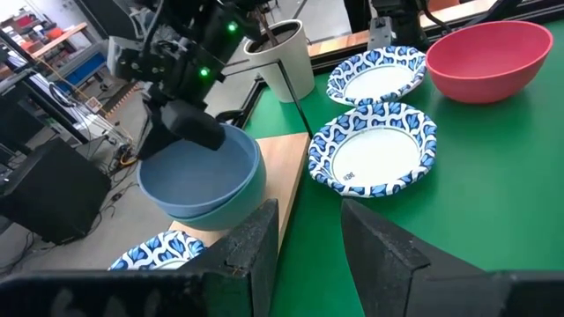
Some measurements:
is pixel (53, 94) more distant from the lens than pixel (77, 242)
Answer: Yep
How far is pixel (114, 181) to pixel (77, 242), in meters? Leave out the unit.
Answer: 0.60
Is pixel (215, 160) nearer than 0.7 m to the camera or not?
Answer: Yep
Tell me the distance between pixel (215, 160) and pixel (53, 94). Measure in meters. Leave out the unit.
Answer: 3.32
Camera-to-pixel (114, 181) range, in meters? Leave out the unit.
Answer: 2.52
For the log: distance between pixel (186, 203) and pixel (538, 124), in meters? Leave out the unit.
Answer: 0.47
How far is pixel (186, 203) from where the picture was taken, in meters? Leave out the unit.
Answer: 0.37
